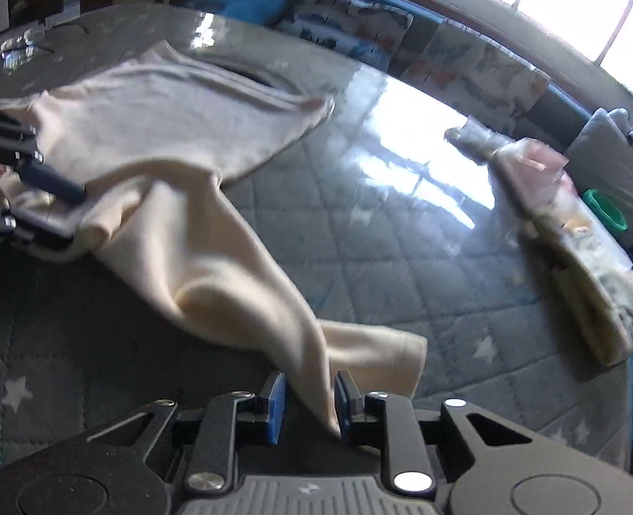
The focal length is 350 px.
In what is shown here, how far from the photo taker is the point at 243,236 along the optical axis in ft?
0.728

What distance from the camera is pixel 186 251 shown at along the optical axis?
213 mm

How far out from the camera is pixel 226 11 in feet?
4.056

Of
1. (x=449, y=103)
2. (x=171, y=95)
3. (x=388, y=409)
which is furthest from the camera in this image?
(x=449, y=103)

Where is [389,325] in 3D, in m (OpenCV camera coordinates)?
(0.050, 0.045, 0.235)

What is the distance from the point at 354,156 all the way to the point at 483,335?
0.214m

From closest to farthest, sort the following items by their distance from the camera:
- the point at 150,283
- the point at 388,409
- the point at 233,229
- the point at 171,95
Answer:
the point at 388,409
the point at 150,283
the point at 233,229
the point at 171,95

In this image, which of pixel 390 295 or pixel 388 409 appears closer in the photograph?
pixel 388 409

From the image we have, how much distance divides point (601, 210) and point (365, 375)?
1.587m

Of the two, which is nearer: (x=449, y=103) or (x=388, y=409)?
(x=388, y=409)

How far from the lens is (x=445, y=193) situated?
0.361m

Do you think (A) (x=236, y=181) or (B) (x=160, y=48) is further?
(B) (x=160, y=48)

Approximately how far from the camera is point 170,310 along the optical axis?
182 mm

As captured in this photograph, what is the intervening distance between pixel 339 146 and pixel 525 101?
5.240 feet

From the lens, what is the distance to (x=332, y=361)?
174 mm

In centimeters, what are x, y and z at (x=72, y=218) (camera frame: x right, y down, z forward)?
(-17.6, -3.3, 21.3)

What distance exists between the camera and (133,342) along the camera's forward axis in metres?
0.181

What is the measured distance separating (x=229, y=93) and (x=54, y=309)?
312 mm

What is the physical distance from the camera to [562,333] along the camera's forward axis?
282 millimetres

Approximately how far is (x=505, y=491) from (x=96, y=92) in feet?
1.576

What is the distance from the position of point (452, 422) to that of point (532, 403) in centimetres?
21.6

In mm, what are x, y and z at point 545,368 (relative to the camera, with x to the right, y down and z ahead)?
(198, 90, 249)

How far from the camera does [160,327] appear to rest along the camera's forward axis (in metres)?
0.192
